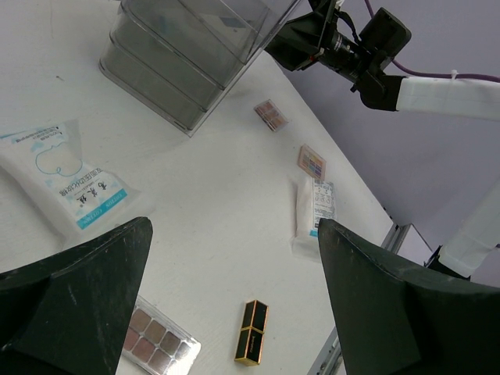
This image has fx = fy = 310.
Identify whether the brown eyeshadow palette at 157,344 is left or right of the gripper in the image. Return JSON.
Answer: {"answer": "left"}
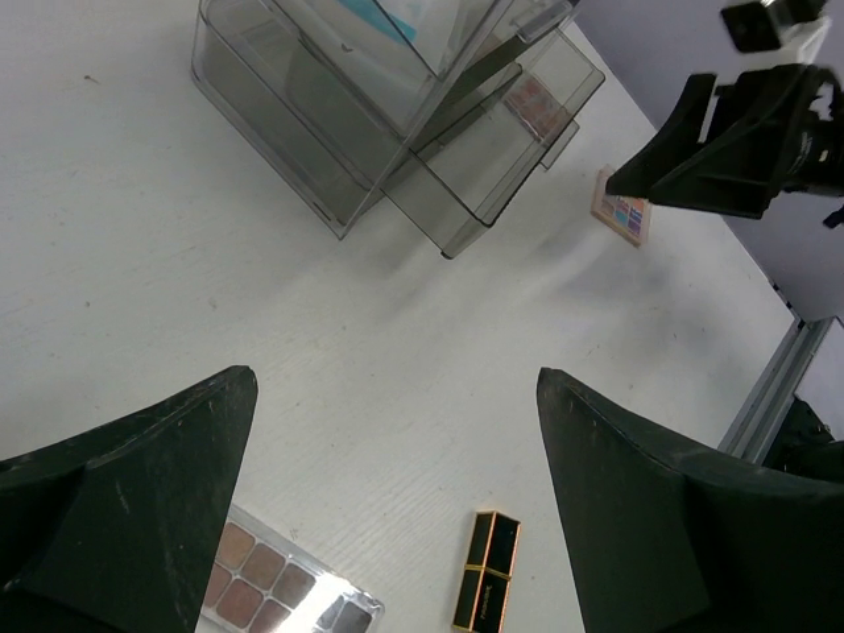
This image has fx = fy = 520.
Identify whether the brown eyeshadow palette at 268,586 is left or right of the gripper in the image. Return JSON.
Answer: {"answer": "left"}
